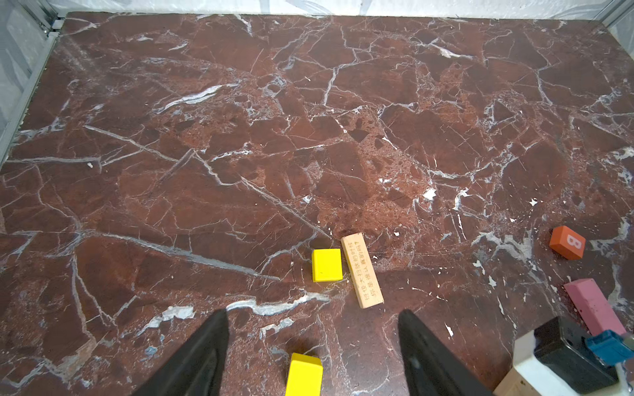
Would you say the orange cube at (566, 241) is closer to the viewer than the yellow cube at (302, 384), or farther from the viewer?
farther
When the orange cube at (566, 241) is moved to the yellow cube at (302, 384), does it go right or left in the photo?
left
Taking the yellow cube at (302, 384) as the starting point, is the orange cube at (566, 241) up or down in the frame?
up
